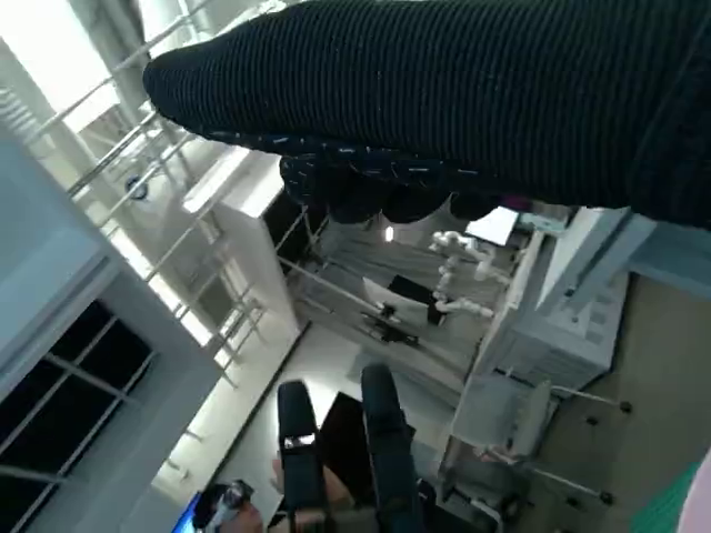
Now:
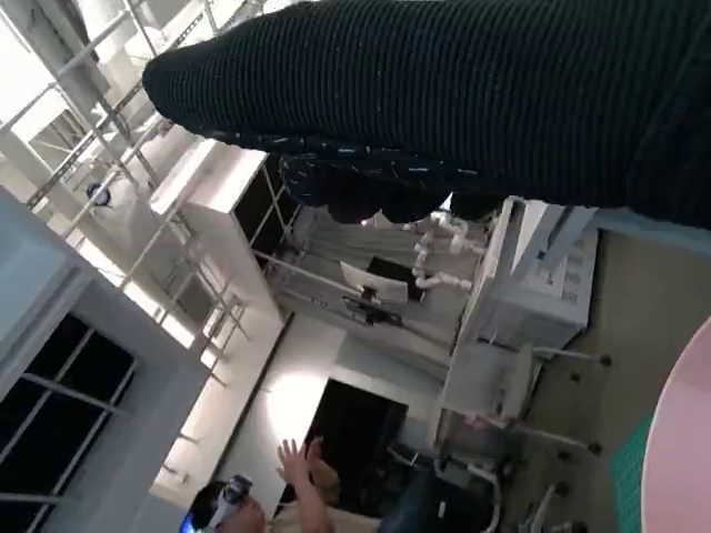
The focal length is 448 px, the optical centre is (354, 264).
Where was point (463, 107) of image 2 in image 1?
on the gripper
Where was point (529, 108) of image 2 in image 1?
on the gripper
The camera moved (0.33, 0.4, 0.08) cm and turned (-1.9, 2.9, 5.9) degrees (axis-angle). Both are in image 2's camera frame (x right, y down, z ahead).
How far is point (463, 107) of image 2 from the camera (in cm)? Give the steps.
Match in image 1: it moves with the camera, so can't triangulate
Depth by eye ≈ 6.6 cm
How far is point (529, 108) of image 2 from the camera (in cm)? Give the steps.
Match in image 1: it moves with the camera, so can't triangulate
Depth by eye ≈ 6.4 cm
